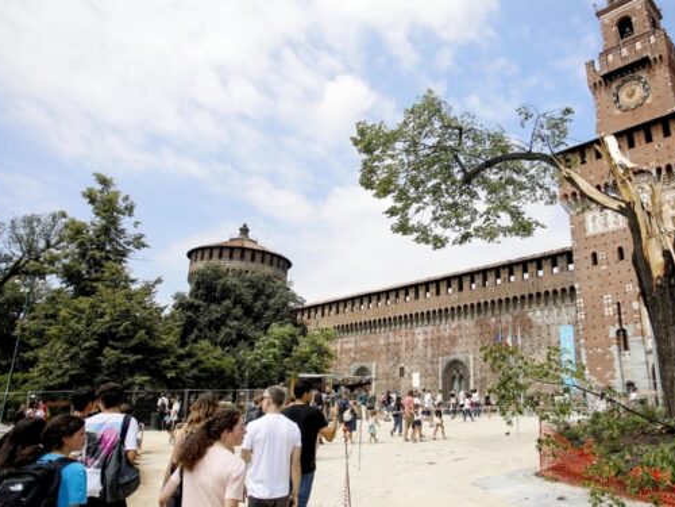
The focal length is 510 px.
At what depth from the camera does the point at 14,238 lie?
29578 mm

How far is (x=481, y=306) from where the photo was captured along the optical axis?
29.7 m

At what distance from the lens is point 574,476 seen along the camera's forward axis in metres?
7.25

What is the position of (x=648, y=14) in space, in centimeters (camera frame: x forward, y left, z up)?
(2444, -1617, 1245)

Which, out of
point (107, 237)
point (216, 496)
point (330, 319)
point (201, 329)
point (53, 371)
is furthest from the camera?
point (330, 319)

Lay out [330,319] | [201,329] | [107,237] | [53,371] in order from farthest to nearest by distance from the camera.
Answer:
[330,319]
[201,329]
[107,237]
[53,371]

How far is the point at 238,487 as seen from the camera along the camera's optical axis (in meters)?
3.02

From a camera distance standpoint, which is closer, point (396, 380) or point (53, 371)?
point (53, 371)

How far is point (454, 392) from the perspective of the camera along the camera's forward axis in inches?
1103

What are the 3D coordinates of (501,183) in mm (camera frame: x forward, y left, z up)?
(10564, -3557, 1517)

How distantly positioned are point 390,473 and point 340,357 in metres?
29.4

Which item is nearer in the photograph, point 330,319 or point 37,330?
point 37,330

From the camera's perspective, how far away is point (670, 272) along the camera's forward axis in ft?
25.1

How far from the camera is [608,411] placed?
3.69m

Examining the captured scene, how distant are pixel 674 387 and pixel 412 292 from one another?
26.8 metres

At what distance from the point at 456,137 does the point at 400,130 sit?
1.20 m

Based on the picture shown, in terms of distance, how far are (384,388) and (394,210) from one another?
26.5 meters

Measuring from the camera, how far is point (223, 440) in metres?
3.26

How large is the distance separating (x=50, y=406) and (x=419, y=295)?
875 inches

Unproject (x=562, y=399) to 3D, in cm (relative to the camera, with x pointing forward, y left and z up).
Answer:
(366, -171, -111)

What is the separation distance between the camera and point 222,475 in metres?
3.03

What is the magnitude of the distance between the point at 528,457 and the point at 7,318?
31337 mm

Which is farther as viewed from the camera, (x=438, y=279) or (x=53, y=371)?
(x=438, y=279)
